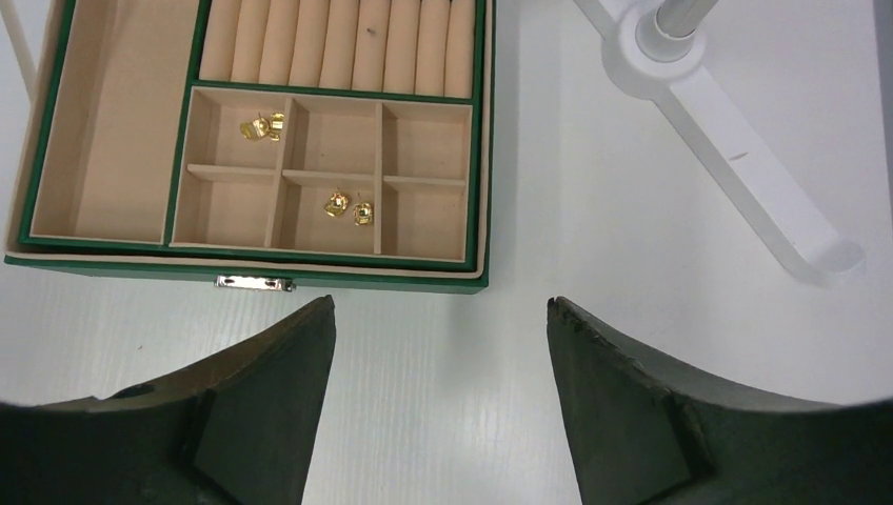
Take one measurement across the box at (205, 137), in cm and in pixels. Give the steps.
True size: about 22.3 cm
Endpoints: (27, 132), (489, 146)
Size in the image = sqrt((489 - 27)^2 + (146 - 132)^2) = 462 px
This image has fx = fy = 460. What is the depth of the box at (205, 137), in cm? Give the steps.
Depth = focal length * true size / size in the image = 460 * 22.3 / 462 = 22.2 cm
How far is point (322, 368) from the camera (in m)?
0.132
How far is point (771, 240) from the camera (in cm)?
28.6
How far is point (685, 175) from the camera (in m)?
0.298
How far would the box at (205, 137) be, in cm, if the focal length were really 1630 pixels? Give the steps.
Depth = focal length * true size / size in the image = 1630 * 22.3 / 462 = 78.7 cm
